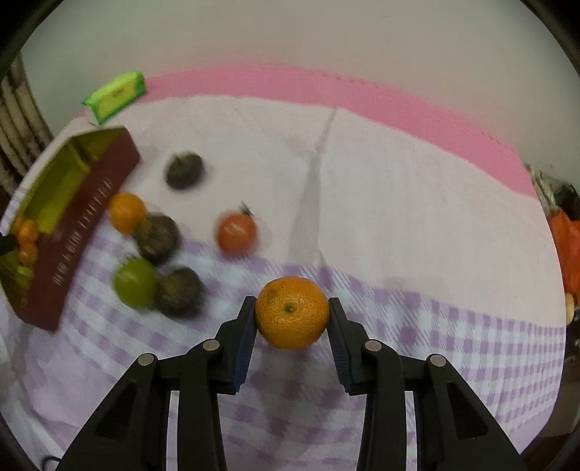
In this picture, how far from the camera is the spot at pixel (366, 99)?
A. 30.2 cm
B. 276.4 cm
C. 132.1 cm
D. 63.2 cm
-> A
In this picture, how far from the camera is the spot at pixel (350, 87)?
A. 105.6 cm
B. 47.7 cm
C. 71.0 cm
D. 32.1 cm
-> D
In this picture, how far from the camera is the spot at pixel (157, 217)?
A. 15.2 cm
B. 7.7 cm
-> A
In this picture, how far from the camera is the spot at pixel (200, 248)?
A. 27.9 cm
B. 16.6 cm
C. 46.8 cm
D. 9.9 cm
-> B
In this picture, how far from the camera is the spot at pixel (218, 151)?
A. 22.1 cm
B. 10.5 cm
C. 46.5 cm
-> A
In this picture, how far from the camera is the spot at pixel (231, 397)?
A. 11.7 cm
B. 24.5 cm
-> A
